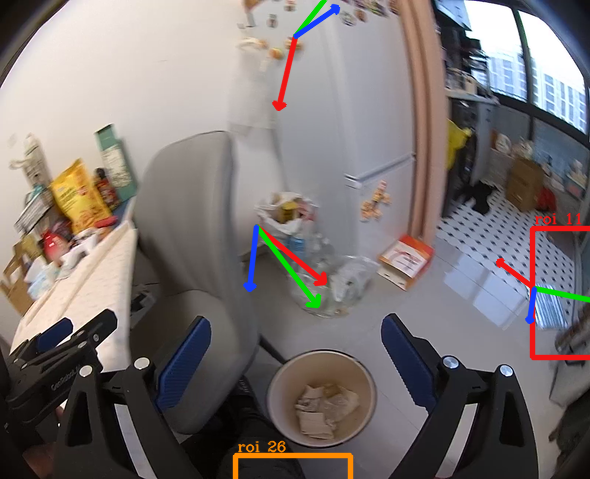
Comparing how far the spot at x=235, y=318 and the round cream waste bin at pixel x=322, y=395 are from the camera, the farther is the round cream waste bin at pixel x=322, y=395.
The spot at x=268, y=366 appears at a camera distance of 0.89 meters.
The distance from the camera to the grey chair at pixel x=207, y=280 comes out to 0.65 meters.
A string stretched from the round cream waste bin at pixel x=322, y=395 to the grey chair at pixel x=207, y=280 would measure 0.51 meters.
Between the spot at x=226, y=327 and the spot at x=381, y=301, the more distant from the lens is the spot at x=381, y=301.
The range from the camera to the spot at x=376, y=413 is 0.65 meters.
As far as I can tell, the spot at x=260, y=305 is 1.15 meters from the camera.
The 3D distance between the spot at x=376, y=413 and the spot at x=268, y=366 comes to 0.49 meters.
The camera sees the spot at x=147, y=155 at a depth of 0.80 meters.
